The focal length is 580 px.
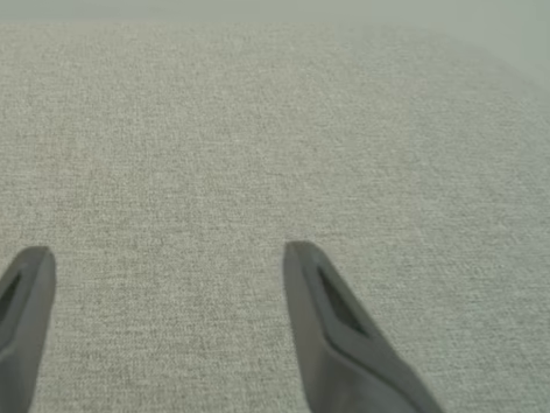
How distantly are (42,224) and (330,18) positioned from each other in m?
0.658

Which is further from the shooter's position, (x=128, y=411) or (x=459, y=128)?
(x=459, y=128)

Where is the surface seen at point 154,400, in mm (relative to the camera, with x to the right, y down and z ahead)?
(-37, 61, 175)

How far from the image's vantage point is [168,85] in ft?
1.073

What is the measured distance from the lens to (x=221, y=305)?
0.209 m

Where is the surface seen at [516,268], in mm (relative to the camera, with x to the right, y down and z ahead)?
(96, 26, 259)

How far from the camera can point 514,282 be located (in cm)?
25.2

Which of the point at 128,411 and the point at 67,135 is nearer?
the point at 128,411

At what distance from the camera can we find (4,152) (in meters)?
0.250

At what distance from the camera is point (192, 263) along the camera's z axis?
22.1cm

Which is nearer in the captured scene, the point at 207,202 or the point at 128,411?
the point at 128,411

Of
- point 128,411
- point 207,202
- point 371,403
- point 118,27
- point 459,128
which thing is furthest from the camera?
point 118,27

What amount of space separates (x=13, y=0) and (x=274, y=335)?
2.143 ft

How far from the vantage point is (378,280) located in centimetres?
23.5

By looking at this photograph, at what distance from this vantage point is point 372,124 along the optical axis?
0.329 m

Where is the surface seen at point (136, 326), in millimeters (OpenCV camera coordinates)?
(-47, 42, 194)

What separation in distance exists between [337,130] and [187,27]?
0.164 m

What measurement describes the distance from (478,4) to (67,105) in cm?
70.0

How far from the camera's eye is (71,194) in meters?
0.237

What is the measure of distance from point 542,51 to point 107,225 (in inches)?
33.28

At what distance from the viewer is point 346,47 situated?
423 millimetres

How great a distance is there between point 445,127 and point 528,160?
0.143 feet

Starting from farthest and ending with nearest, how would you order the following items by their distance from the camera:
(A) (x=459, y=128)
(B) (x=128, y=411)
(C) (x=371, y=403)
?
(A) (x=459, y=128) > (B) (x=128, y=411) > (C) (x=371, y=403)
